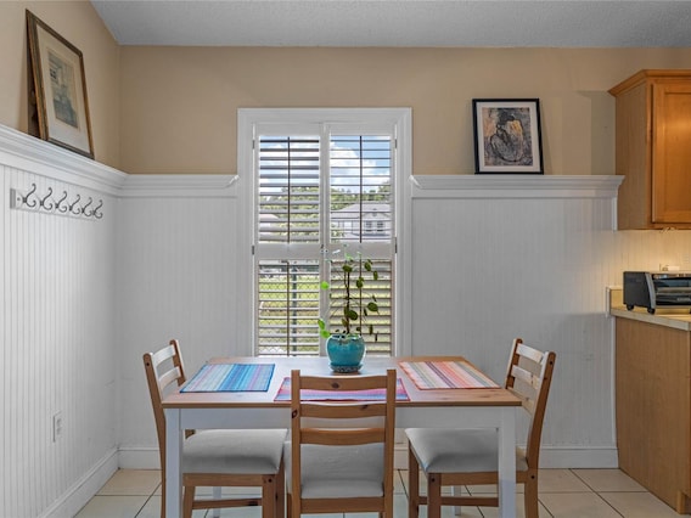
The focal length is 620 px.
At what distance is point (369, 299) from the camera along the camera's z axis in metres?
3.58

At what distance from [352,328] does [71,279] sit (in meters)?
1.54

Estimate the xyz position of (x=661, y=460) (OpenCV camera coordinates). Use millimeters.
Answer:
(1581, 1008, 3103)

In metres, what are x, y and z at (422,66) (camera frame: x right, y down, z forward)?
(0.45, -1.12, 3.59)

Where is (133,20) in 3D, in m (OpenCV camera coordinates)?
(-1.13, -1.27, 3.26)

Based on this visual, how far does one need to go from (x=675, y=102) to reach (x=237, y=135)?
2.37m

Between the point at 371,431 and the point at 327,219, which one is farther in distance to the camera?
the point at 327,219

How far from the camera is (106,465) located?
131 inches

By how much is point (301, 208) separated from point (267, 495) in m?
1.75

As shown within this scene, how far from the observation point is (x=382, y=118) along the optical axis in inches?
141

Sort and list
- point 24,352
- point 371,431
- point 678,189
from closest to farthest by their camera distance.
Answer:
point 371,431 < point 24,352 < point 678,189

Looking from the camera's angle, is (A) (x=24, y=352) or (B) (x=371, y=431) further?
(A) (x=24, y=352)

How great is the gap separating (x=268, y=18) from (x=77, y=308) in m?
1.76

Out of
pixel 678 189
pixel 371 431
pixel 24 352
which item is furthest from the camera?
pixel 678 189

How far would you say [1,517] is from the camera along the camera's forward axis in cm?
226

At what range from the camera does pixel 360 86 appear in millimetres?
3583

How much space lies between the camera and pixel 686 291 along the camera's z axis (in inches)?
126

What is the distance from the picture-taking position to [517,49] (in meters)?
3.60

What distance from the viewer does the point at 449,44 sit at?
11.7 feet

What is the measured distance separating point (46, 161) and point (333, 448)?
164cm

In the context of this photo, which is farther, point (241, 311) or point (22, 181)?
point (241, 311)

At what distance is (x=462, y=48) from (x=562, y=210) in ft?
3.65

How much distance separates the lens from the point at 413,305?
11.7ft
